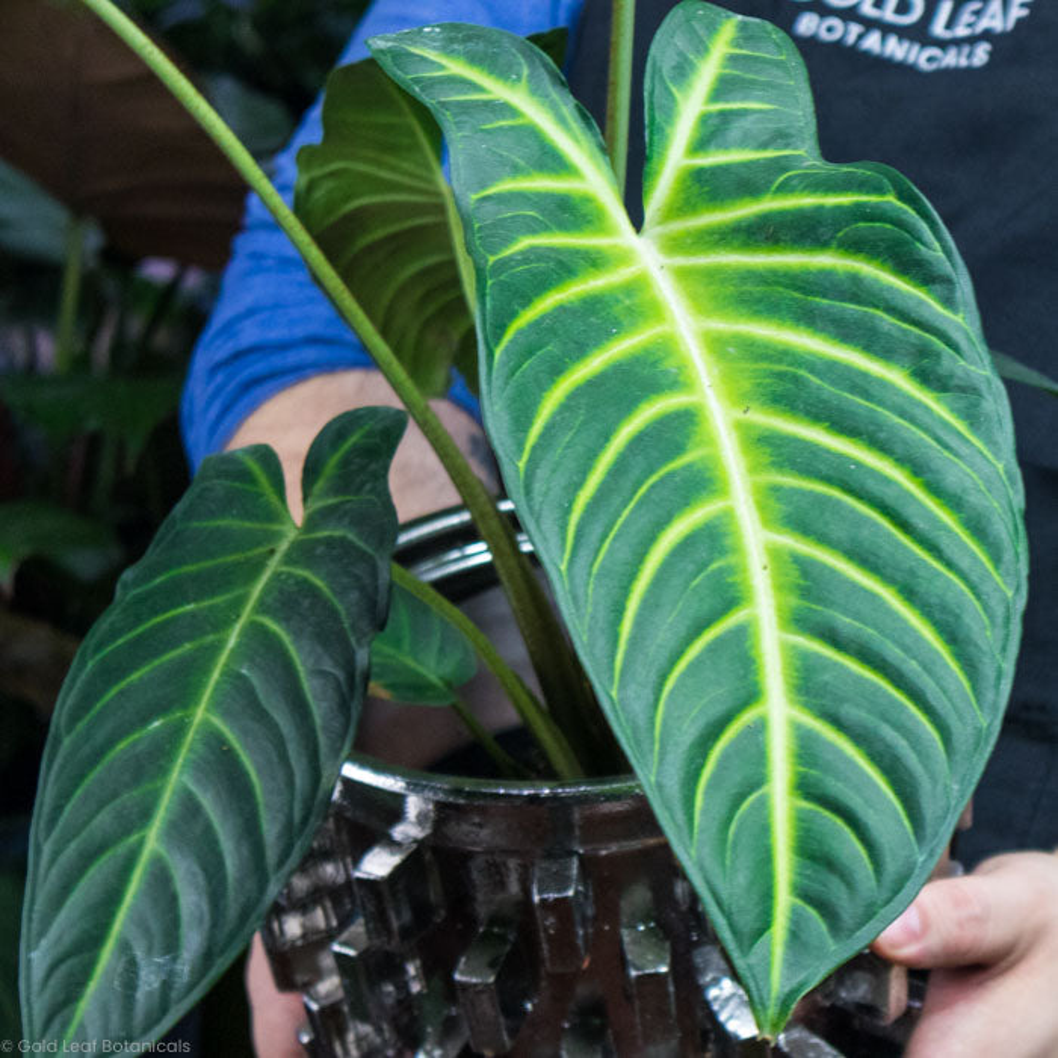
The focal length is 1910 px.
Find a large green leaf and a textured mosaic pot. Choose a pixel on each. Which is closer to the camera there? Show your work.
Large green leaf: at (744, 469), depth ≈ 45.9 cm
Textured mosaic pot: at (523, 918), depth ≈ 60.0 cm
Comparison: 45.9 < 60.0
Answer: large green leaf
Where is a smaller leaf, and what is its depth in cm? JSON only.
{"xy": [392, 222], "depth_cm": 70.4}
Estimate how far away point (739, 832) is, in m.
0.43
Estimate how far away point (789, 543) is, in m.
0.45
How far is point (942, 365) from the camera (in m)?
0.47
